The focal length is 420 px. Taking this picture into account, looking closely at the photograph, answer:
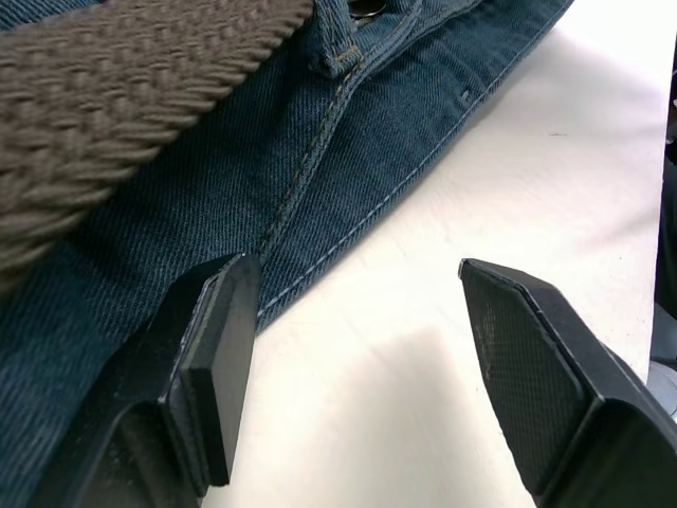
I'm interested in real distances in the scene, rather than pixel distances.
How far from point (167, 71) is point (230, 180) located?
0.118ft

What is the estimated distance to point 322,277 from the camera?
0.113 metres

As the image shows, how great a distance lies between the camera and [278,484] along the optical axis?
0.089 metres

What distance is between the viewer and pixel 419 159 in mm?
137

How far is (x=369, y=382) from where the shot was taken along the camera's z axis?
105 mm

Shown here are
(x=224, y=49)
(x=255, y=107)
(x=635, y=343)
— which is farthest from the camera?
(x=635, y=343)

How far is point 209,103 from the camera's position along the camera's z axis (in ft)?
0.234

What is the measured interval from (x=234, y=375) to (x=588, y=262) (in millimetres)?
137

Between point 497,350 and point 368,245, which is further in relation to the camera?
point 368,245

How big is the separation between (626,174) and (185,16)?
0.194m

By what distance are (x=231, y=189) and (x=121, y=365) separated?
5.6cm

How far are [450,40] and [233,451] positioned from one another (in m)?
0.162

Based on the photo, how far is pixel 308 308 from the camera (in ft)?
0.355

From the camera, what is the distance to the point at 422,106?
0.146 meters

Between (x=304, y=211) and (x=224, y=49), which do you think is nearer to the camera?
(x=224, y=49)

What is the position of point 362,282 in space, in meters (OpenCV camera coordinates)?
(0.007, 0.008, 0.116)

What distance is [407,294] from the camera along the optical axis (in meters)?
0.119

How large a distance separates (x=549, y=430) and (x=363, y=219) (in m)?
0.072

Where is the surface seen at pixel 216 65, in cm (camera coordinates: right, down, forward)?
(-2.2, -3.4, 7.5)

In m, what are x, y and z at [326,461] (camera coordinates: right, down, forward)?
(-0.002, 0.047, 0.094)

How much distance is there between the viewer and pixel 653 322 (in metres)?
0.153

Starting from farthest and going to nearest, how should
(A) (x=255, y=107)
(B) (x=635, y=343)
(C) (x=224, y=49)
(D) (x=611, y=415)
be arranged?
1. (B) (x=635, y=343)
2. (A) (x=255, y=107)
3. (C) (x=224, y=49)
4. (D) (x=611, y=415)

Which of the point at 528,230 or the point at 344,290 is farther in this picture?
the point at 528,230
